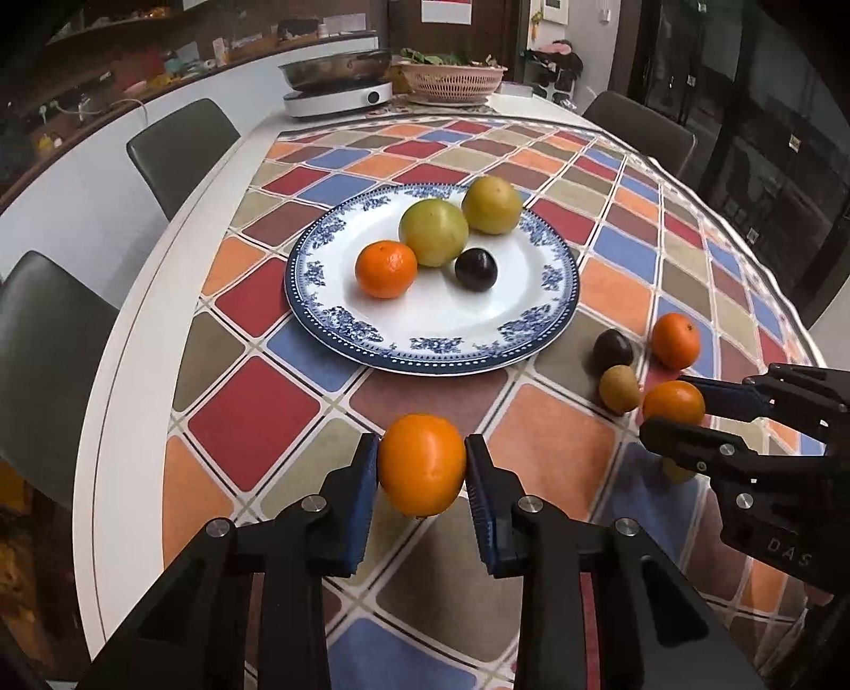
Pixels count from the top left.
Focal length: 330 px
[request] With the gripper camera view in mind, would the small dark plum @ <476, 272> be wider than 12 mm?
[reply] yes
[request] In comparison to the blue-and-white plate @ <441, 329>, how is the smooth orange @ <420, 451> placed relative to the camera: farther or closer?
[reply] closer
[request] Suppose the small dark plum @ <476, 272> doesn't move. Would the smooth orange @ <420, 451> have to travel farther from the camera or closer to the camera to reach it?
[reply] farther
[request] To land on the smooth orange @ <420, 451>, should the small dark plum @ <476, 272> move up or down on screen?
[reply] down
[request] Moving the smooth orange @ <420, 451> toward the blue-and-white plate @ <441, 329>: up or down, as seen in the picture?
[reply] up
